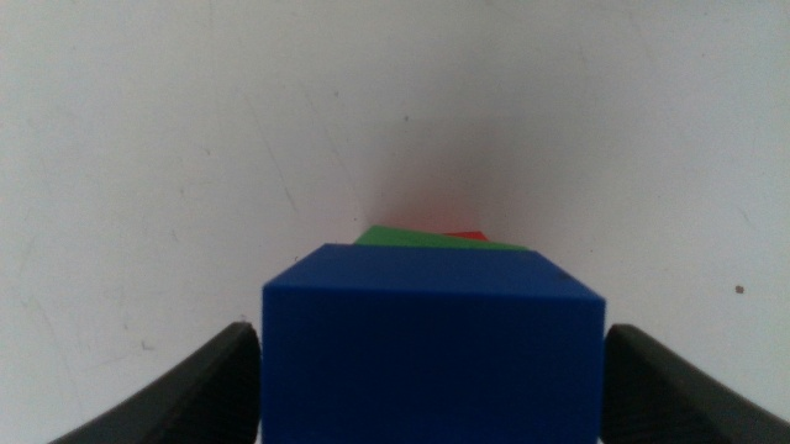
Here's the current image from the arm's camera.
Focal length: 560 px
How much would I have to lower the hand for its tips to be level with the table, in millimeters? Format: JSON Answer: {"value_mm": 117}
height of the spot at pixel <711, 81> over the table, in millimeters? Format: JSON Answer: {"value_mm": 0}
